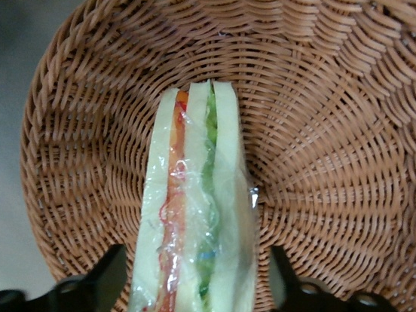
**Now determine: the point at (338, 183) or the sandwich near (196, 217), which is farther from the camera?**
the point at (338, 183)

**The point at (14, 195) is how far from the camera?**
29 centimeters

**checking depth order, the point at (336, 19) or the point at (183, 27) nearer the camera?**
the point at (336, 19)

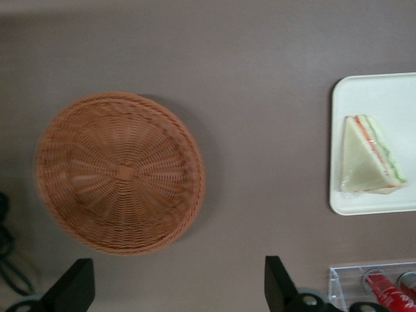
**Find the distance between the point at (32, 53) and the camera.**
52 centimeters

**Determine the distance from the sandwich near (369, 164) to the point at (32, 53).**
64 centimeters

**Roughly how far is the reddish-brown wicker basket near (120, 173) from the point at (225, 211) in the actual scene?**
22 centimeters

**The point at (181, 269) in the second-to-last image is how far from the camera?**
12 centimeters

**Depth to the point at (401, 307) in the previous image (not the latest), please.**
18 centimeters

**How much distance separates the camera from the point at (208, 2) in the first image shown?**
16 centimeters

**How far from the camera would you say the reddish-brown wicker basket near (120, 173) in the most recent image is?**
56 centimeters

